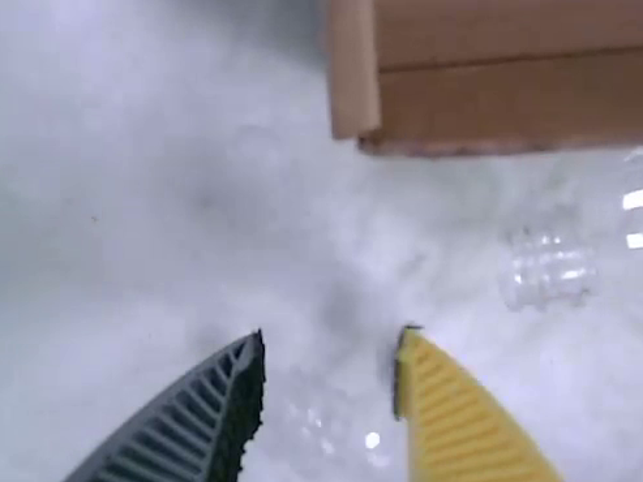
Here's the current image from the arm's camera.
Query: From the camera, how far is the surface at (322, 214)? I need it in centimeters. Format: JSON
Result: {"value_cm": 13.0}
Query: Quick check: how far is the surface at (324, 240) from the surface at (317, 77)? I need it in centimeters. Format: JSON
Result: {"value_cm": 3.5}
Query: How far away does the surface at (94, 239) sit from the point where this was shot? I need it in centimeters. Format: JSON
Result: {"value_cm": 13.2}
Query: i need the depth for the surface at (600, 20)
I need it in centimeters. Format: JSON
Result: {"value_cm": 11.4}
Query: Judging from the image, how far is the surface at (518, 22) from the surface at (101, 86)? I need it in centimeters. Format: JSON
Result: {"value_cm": 8.2}
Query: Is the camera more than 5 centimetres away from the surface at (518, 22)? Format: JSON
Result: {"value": true}
